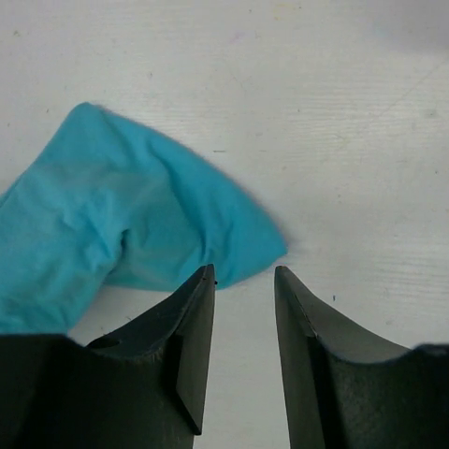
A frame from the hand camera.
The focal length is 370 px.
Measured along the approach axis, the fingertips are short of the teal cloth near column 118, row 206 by 94 mm.
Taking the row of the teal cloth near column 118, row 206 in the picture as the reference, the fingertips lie below it.
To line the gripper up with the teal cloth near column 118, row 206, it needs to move 88 mm to the left.
